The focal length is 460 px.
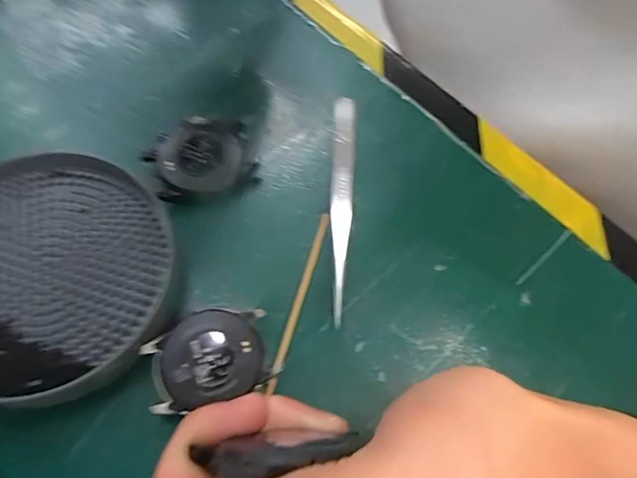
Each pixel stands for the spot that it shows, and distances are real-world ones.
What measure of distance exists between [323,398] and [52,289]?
0.127m

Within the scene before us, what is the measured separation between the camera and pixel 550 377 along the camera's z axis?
194mm

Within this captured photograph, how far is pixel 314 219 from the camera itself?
225 mm

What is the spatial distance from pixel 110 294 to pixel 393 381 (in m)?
0.127

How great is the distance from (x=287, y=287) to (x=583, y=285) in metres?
0.139

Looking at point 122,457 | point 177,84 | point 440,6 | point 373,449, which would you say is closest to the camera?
point 373,449

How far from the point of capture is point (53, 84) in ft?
0.848

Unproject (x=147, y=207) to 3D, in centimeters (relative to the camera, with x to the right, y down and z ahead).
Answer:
(-8.1, -1.4, 21.5)

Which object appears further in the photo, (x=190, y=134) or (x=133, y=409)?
(x=190, y=134)

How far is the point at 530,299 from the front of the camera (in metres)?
0.211

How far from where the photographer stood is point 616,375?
0.645ft

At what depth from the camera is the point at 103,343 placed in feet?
0.601

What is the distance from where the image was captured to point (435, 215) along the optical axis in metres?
0.232

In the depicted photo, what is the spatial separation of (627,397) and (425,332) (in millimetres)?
87

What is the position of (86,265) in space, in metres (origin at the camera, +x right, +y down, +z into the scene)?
(-0.104, 0.012, 0.200)

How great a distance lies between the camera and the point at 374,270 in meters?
0.213

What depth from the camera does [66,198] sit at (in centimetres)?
21.4

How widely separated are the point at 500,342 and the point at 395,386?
0.169 ft

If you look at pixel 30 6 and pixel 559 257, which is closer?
pixel 559 257

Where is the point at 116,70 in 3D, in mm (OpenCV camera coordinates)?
(-115, -95, 266)

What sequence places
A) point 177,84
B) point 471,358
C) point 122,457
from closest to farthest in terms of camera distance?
1. point 122,457
2. point 471,358
3. point 177,84

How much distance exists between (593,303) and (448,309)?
0.068 m

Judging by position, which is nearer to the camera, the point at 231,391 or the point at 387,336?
the point at 231,391
